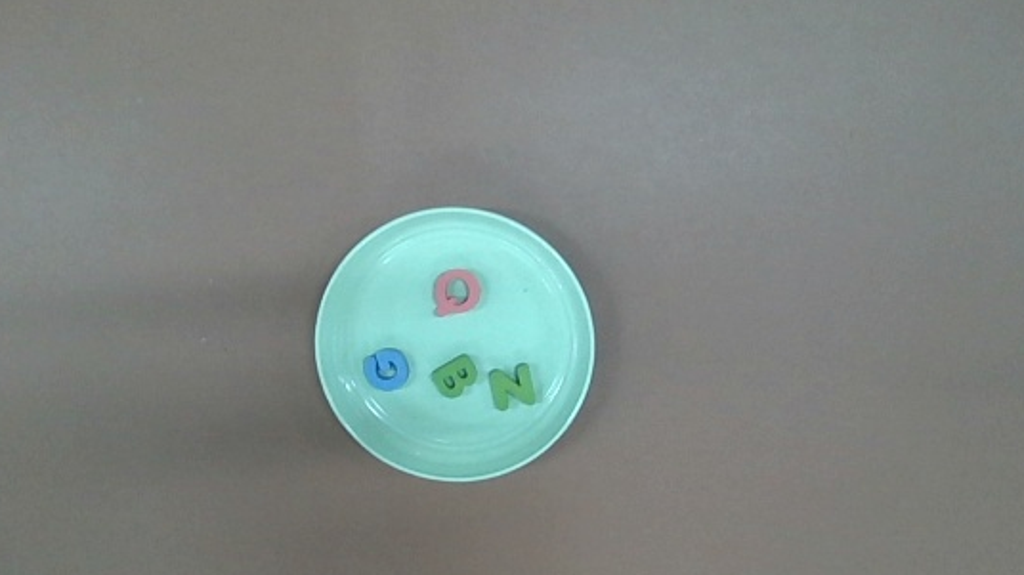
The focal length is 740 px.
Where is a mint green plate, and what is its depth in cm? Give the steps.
Location: (530, 318)
Edge pixels: (316, 344), (593, 344)
Size in pixels = 593 - 316 = 277 px
Real size ≈ 19.7 cm
Distance = focal length · real size / size in pixels = 740 · 19.7 / 277 = 52.6 cm
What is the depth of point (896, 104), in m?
0.499
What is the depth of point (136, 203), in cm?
53.0
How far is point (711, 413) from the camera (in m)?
0.555
